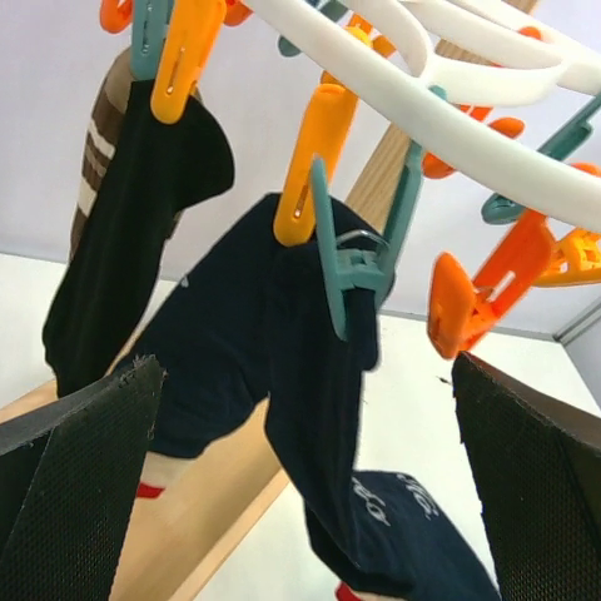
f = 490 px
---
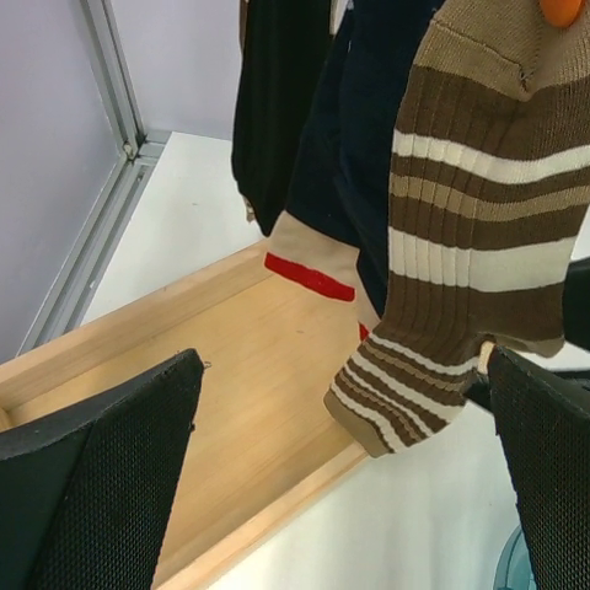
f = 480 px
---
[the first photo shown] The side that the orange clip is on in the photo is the left.
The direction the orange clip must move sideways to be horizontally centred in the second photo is left.
